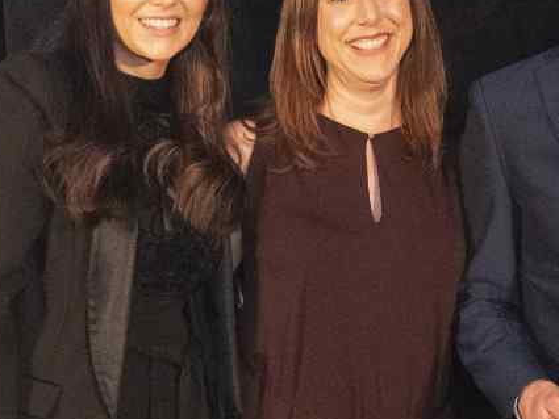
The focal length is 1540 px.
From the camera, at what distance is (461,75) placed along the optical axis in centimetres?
308

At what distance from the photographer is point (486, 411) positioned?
3063 mm

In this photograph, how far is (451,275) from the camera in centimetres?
252

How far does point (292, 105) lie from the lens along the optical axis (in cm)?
259

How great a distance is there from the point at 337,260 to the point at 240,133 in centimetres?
30

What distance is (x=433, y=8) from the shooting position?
3.06m

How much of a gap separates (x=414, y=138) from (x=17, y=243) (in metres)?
0.67

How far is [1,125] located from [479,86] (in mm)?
775

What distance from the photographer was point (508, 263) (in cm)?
245

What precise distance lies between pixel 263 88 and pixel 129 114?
0.64m

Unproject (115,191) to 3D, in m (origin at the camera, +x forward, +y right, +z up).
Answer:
(2.43, -0.26, 0.03)

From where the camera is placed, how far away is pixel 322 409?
249 cm

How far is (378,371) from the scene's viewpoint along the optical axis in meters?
2.48

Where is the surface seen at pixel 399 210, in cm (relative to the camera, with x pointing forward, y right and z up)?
(252, 20, 0)

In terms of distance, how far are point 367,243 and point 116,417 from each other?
0.48m

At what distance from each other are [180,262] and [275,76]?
0.37 m

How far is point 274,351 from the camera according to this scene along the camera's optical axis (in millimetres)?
2512

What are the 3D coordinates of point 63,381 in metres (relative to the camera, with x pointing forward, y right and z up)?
(2.44, -0.33, -0.27)
